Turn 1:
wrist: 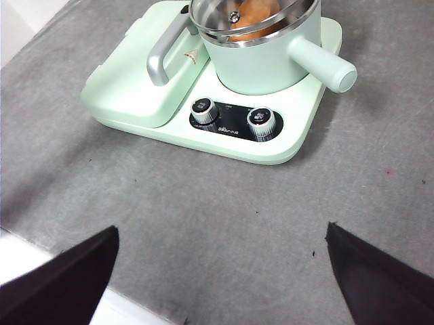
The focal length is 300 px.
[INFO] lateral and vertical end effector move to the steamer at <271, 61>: 5.9 cm to the right; 5.1 cm up.
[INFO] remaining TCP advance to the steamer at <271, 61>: 28.5 cm.
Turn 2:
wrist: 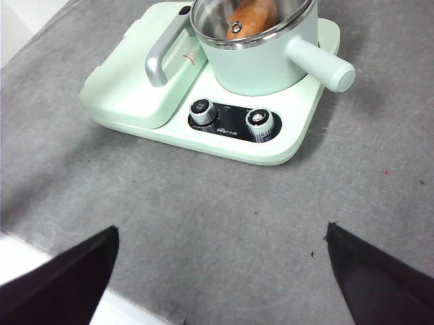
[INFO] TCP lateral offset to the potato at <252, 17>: 3.7 cm to the right.
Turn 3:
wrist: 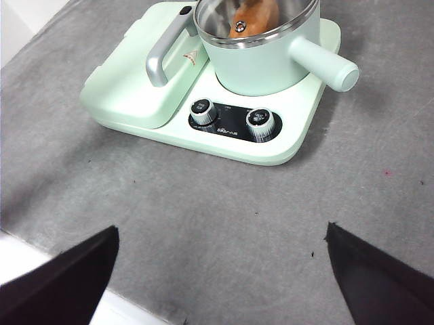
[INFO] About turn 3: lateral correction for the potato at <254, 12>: Right.
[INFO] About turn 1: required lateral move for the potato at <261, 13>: Right.
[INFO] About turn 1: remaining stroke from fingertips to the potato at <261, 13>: 31.8 cm.
